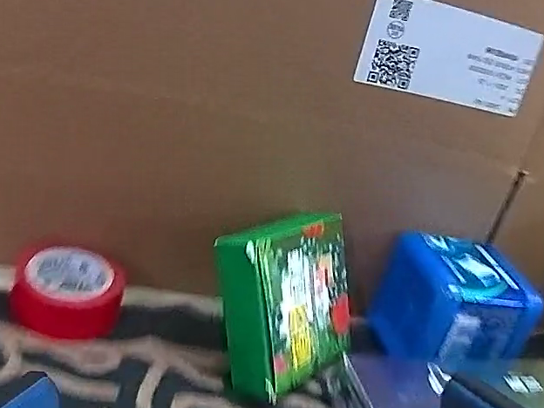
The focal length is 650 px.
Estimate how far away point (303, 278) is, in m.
0.250
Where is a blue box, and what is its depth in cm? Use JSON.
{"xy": [453, 306], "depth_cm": 25.2}
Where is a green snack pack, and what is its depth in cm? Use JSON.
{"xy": [283, 282], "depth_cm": 23.9}
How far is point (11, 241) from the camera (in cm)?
26.7
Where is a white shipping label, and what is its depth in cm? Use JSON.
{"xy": [433, 50], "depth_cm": 24.8}
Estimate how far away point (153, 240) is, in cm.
27.7
